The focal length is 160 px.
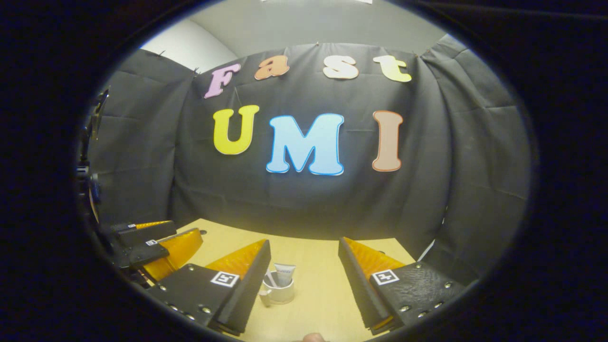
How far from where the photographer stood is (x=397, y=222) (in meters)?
0.66

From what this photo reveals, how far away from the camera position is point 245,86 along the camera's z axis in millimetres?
735

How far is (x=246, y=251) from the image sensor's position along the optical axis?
118 millimetres

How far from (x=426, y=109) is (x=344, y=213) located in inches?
31.37

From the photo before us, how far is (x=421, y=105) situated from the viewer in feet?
1.88

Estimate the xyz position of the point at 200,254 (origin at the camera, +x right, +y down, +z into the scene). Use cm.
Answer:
(-44.5, 38.4, 45.4)

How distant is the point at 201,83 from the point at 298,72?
0.82 m

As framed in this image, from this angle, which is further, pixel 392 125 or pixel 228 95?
pixel 228 95

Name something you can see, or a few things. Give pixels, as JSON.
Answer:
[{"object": "toothpaste", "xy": [284, 274]}]

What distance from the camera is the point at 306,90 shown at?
67.3 cm

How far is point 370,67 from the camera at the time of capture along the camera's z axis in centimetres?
59.7

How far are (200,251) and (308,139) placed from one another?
0.77 metres

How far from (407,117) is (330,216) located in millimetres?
702

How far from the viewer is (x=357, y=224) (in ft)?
2.28

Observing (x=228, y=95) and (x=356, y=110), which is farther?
(x=228, y=95)

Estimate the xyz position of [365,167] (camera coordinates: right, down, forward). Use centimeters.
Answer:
(28.0, -3.6, 66.4)

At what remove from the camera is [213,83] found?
0.78 metres
